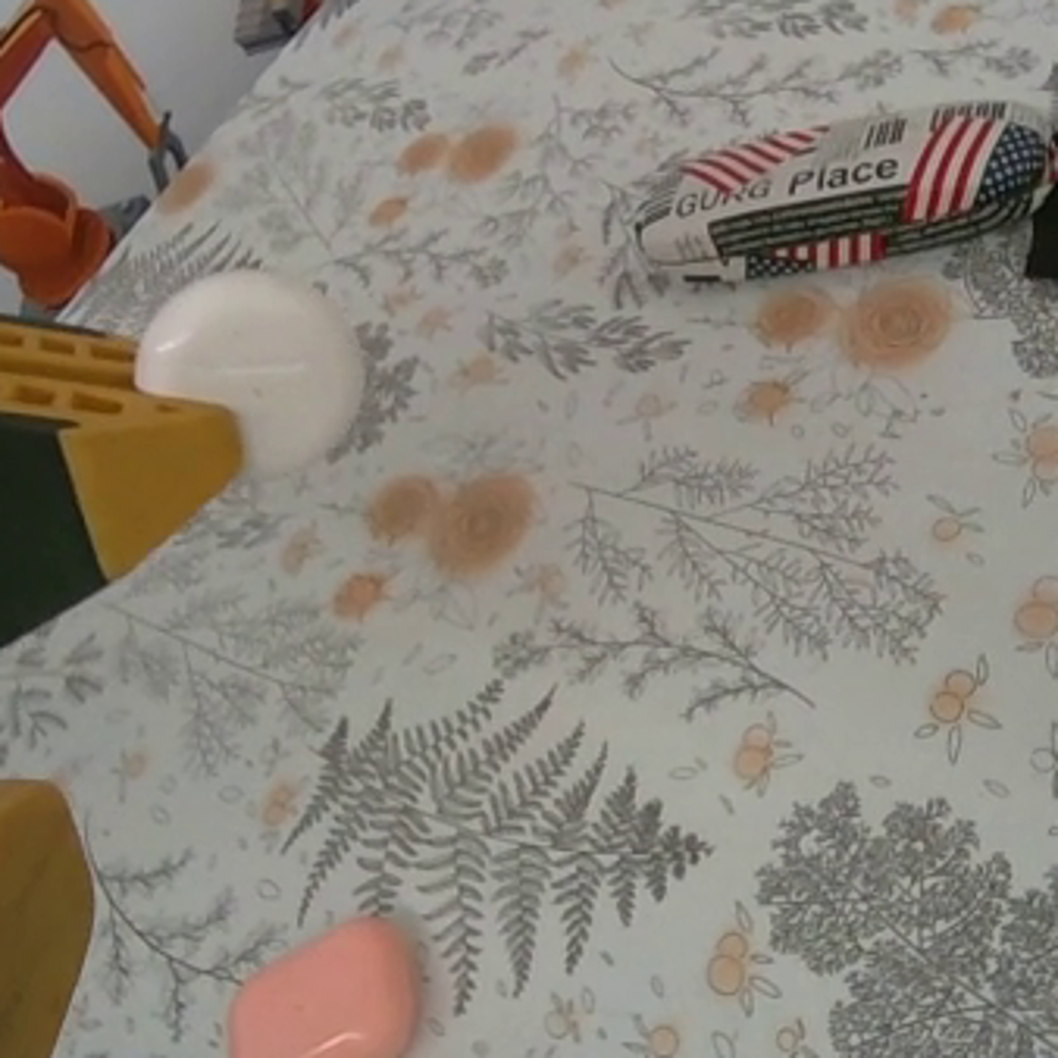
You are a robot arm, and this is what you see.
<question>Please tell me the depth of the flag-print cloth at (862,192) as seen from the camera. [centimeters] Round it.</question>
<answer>In this image, the depth of the flag-print cloth at (862,192) is roughly 44cm.</answer>
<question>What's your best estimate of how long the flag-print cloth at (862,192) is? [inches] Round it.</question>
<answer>The estimate for the length of the flag-print cloth at (862,192) is 6in.</answer>
